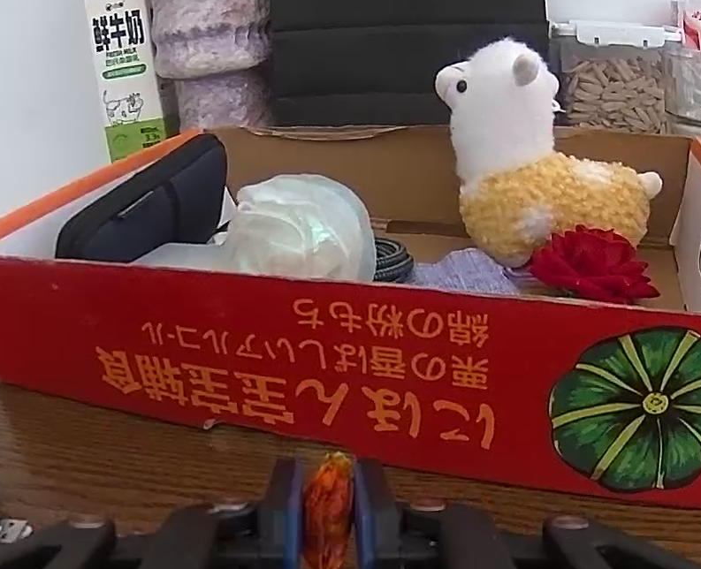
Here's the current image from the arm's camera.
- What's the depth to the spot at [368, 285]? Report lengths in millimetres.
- 186mm
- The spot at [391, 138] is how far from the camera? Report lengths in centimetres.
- 40.3cm
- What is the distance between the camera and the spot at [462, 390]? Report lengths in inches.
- 7.6in
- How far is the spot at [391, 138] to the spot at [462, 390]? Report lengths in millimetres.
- 244mm
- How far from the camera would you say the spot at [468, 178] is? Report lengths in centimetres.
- 34.8cm
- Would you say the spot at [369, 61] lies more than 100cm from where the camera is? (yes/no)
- no
